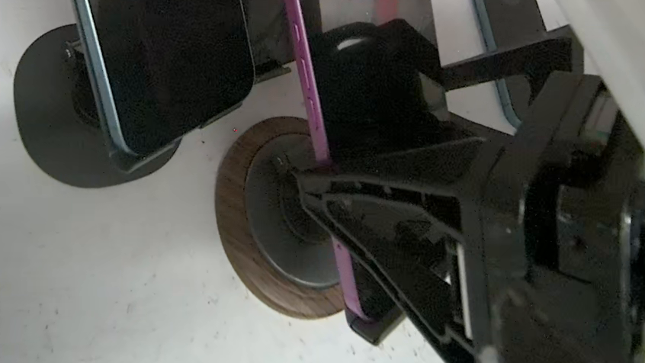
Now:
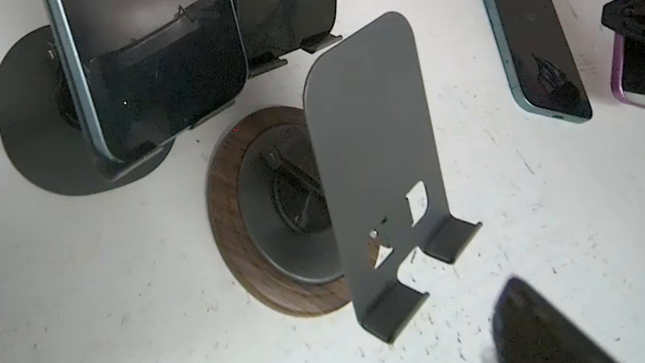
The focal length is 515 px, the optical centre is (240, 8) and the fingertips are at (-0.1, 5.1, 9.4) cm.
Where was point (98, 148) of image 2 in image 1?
[115, 140]
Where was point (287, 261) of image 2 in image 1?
[286, 262]
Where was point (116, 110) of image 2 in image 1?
[132, 105]
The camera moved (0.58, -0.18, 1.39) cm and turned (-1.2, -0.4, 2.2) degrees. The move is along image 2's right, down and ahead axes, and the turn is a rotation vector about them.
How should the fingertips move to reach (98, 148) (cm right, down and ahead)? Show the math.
Match in image 1: (115, 140)
Lens distortion: small
Corrected for the turn = (115, 140) rotated by (1.2, 0.4, -2.2) degrees = (124, 133)
Disparity in x = 124 - 98 = 26 px
Pixels from centre = 124 - 240 = -116 px
Depth = (focal length · move right - pixels from centre · move ahead) / disparity = (515 · 0.58 - (-116) · 1.39) / 26 = (298.7 - (-161.24)) / 26 = 459.94 / 26 = 17.7 cm
Right of the camera ≈ -4.9 cm
Down from the camera ≈ 4.5 cm
From the fingertips = (right, down, depth) - fingertips = (-4.9, 4.5, 17.7) - (-0.1, 5.1, 9.4) = (-4.8, -0.6, 8.3) cm
Between the fingers? no
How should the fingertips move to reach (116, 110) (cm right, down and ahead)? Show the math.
Match in image 1: (132, 105)
Lens distortion: small
Corrected for the turn = (132, 105) rotated by (1.2, 0.4, -2.2) degrees = (140, 98)
Disparity in x = 140 - 116 = 24 px
Pixels from centre = 140 - 240 = -100 px
Depth = (focal length · move right - pixels from centre · move ahead) / disparity = (515 · 0.58 - (-100) · 1.39) / 24 = (298.7 - (-139)) / 24 = 437.7 / 24 = 18.2 cm
Right of the camera ≈ -4.4 cm
Down from the camera ≈ 3.4 cm
From the fingertips = (right, down, depth) - fingertips = (-4.4, 3.4, 18.2) - (-0.1, 5.1, 9.4) = (-4.3, -1.7, 8.8) cm
Between the fingers? no
